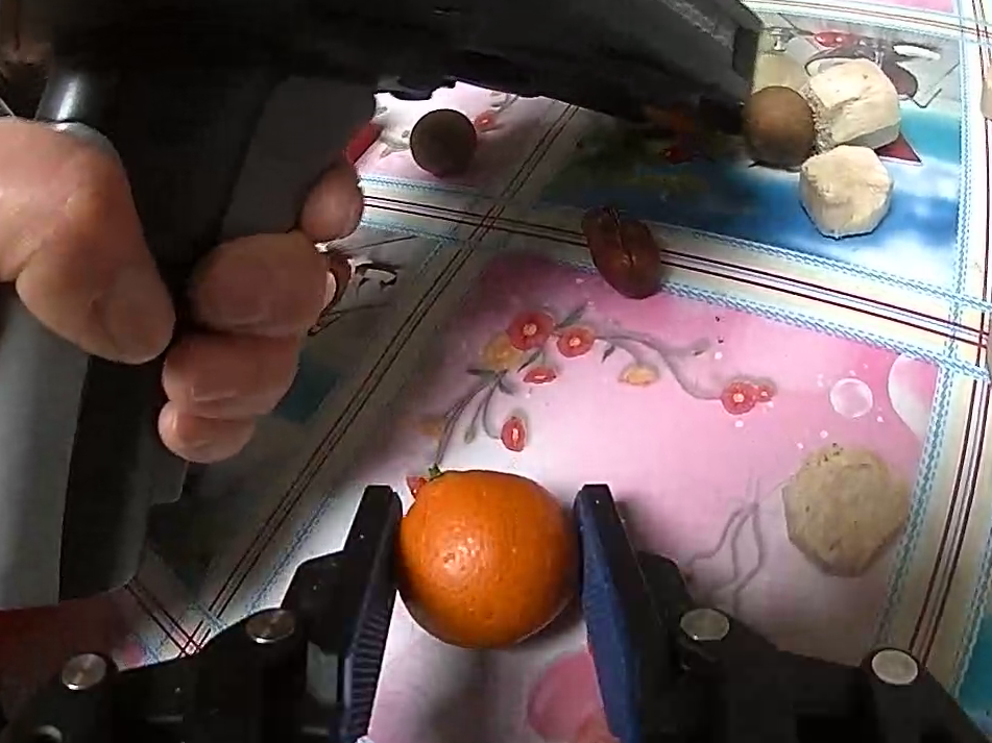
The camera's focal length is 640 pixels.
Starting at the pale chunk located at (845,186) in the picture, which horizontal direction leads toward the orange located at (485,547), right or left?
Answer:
left
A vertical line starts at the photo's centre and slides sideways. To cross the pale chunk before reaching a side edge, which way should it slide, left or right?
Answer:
right
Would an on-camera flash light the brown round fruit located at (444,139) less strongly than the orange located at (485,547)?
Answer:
yes
